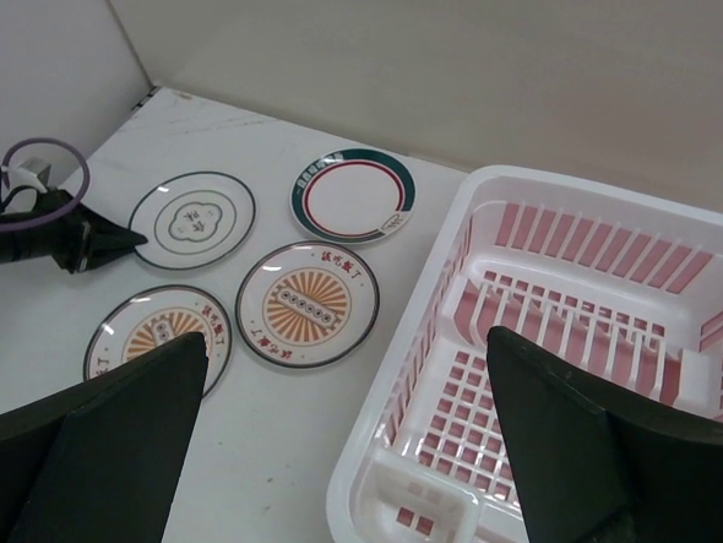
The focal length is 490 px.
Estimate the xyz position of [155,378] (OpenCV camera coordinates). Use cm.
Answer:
(-4.8, 2.5, 11.2)

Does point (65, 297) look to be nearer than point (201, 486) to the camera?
No

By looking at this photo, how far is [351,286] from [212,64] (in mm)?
456

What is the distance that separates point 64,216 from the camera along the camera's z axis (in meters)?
0.58

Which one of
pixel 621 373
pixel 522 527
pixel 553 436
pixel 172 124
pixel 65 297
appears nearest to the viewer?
pixel 553 436

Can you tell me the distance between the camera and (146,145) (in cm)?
78.9

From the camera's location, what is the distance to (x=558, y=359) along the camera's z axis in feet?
0.37

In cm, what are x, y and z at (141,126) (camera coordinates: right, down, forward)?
(-37.1, -24.4, 81.5)

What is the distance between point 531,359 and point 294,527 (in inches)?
17.35

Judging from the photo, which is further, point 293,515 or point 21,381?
point 21,381

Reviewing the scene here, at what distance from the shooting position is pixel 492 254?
23.51 inches

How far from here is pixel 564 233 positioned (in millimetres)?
550

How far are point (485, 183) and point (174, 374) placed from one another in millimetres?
440

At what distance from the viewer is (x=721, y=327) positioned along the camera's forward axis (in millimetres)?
500

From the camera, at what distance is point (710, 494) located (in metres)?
0.05

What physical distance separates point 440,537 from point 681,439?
1.417ft

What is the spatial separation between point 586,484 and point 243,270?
59.3cm

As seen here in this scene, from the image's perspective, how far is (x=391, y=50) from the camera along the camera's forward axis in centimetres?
61.6

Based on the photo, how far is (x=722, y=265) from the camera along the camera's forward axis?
0.50 metres

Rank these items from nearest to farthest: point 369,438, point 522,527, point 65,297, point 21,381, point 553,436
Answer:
point 553,436 → point 369,438 → point 522,527 → point 21,381 → point 65,297

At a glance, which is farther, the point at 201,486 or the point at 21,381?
the point at 21,381

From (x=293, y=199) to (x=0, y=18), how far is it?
1.509ft

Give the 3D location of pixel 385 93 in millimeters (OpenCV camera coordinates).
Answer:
(33, -248, 678)
